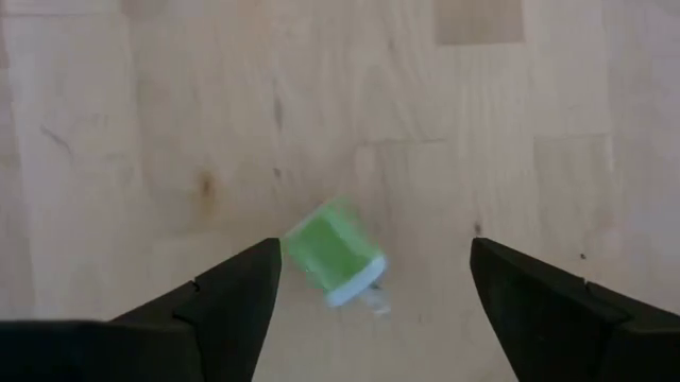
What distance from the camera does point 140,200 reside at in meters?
0.150

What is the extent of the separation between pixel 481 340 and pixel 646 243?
0.109 metres

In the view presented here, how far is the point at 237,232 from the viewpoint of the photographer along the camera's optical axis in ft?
0.513

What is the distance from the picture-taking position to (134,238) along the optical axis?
0.150m

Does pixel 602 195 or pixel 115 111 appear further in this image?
pixel 602 195

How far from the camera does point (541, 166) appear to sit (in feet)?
0.587

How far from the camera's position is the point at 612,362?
5.7cm

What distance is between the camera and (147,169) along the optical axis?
15.0 cm

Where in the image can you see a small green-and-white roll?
(335,252)

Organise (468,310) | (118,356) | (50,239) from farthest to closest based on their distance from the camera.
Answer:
(468,310) > (50,239) > (118,356)

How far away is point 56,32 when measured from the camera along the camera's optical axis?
14.4 centimetres

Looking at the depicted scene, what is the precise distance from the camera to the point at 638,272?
0.618 feet

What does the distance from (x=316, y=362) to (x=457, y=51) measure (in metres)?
0.167

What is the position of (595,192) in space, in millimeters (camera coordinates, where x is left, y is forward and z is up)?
(-136, 184, -1)

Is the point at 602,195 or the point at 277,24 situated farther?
the point at 602,195

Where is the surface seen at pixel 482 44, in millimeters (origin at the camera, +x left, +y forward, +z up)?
(-71, 173, 74)

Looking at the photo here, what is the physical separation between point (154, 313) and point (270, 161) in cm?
10.4

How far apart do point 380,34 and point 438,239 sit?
0.104m
